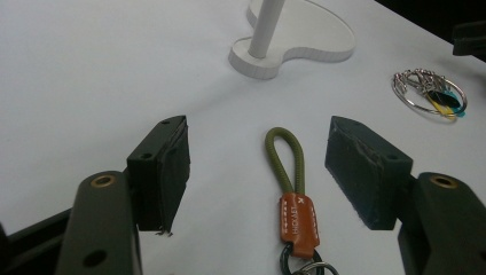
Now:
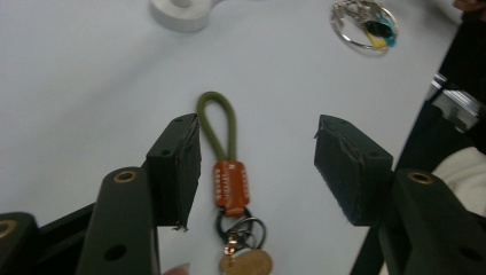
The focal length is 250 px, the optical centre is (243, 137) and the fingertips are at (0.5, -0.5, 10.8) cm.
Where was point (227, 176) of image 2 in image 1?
[296, 209]
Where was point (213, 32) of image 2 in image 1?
[283, 82]
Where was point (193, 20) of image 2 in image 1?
[266, 68]
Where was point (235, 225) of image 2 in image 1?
[303, 268]
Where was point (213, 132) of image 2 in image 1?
[280, 165]
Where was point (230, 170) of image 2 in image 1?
[299, 203]
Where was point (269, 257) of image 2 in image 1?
out of view
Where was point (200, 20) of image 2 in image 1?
[272, 69]
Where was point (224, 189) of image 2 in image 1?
[292, 223]
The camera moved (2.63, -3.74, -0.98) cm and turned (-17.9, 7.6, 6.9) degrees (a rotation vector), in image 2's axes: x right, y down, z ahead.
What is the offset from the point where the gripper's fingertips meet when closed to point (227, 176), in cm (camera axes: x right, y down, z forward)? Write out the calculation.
In image 1: (296, 209)
Lens distortion: small
With the camera's turn undone = (296, 209) rotated by (17.9, -7.6, -6.9) degrees = (264, 124)
Disparity in y = 124 - 176 = -52 px
Pixels from centre = 124 - 137 = -13 px
Depth = (focal length × move down - pixels from centre × move ahead) / disparity = (250 × (-3.74) - (-13) × (-0.98)) / (-52) = (-935 - 12.74) / (-52) = -947.74 / (-52) = 18.2 cm
Right of the camera = (x - centre x) × depth / focal length = (227 - 243) × 18.2 / 250 = -1.2 cm
Down from the camera = (y - centre y) × depth / focal length = (176 - 137) × 18.2 / 250 = 2.8 cm
Offset = (right, down, depth) - fingertips = (-1.2, 2.8, 18.2) - (0.5, -0.5, 10.8) = (-1.7, 3.3, 7.4) cm
Between the fingers? no
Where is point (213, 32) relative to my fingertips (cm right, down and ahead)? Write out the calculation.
In image 1: (283, 82)
Lens distortion: small
With the camera's turn undone = (283, 82) rotated by (17.9, -7.6, -6.9) degrees = (240, -11)
Disparity in y = -11 - 32 = -43 px
Pixels from centre = -11 - 137 = -148 px
Depth = (focal length × move down - pixels from centre × move ahead) / disparity = (250 × (-3.74) - (-148) × (-0.98)) / (-43) = (-935 - 145.04) / (-43) = -1080.04 / (-43) = 25.1 cm
Right of the camera = (x - centre x) × depth / focal length = (213 - 243) × 25.1 / 250 = -3.0 cm
Down from the camera = (y - centre y) × depth / focal length = (32 - 137) × 25.1 / 250 = -10.5 cm
Offset = (right, down, depth) - fingertips = (-3.0, -10.5, 25.1) - (0.5, -0.5, 10.8) = (-3.5, -10.0, 14.3) cm
Between the fingers? no
